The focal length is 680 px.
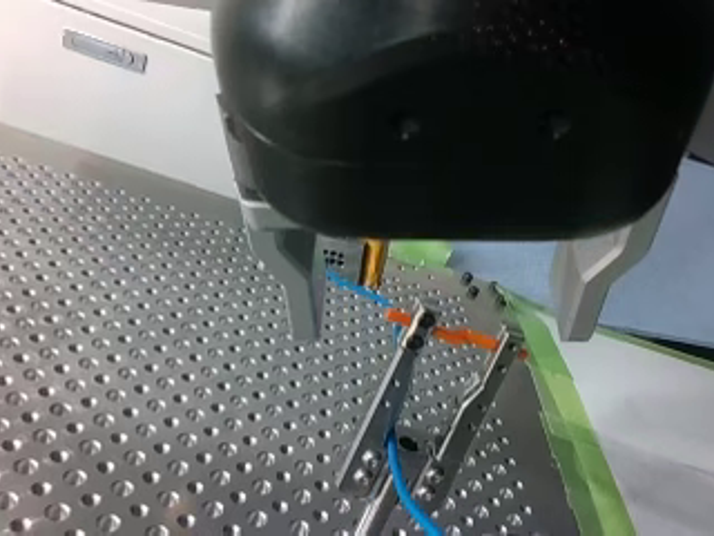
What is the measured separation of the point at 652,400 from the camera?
0.572m

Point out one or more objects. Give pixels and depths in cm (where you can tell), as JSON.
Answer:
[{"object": "thin post", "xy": [384, 412], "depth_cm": 18.0}, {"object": "blue cable", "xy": [402, 492]}, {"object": "orange clip", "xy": [447, 331]}]

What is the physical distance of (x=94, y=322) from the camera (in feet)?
1.310

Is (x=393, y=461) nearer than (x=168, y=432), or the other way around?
(x=393, y=461)

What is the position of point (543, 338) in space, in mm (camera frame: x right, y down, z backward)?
(168, 64, -604)

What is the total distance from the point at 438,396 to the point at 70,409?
0.745ft

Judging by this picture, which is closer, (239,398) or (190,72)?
(239,398)

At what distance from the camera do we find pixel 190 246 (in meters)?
0.523

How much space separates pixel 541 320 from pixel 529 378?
13.0 centimetres

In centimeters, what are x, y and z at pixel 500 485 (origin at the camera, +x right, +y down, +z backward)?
(8.4, 12.7, -38.8)

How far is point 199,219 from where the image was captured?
0.574m

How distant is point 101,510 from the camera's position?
11.26 inches

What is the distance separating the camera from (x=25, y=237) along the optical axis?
0.456 metres

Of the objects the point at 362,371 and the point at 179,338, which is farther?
the point at 362,371

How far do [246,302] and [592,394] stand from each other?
0.937 feet

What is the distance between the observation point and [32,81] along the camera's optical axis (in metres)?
1.016

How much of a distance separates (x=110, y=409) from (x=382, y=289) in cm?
28.0

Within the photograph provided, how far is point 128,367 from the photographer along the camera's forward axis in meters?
0.373
